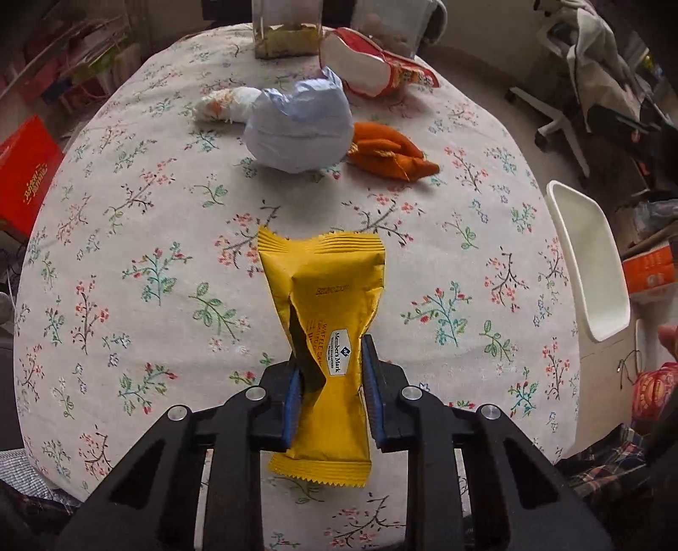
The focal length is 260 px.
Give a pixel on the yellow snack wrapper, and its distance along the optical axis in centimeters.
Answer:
[324,335], 9.7 centimeters

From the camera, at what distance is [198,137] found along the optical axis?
201 mm

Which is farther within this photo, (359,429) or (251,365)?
(251,365)

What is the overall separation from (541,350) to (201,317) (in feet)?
0.926

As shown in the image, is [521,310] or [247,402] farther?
[521,310]

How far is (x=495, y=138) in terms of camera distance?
26.0 cm

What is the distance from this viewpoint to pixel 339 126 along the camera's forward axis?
0.161 meters

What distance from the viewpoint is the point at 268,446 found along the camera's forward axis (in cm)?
6.2

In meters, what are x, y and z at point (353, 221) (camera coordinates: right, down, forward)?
(0.015, -0.044, 0.190)

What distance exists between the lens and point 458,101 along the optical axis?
0.279 meters

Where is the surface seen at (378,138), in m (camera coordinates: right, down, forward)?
(0.039, -0.125, 0.204)

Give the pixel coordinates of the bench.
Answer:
(148, 212)

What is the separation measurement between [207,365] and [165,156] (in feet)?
0.638

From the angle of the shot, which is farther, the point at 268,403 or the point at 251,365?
the point at 251,365

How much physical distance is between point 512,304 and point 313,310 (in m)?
0.188

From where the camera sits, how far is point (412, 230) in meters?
0.194

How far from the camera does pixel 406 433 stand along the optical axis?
0.203ft

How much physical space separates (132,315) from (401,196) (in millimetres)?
229

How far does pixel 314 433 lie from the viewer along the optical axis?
0.090 m
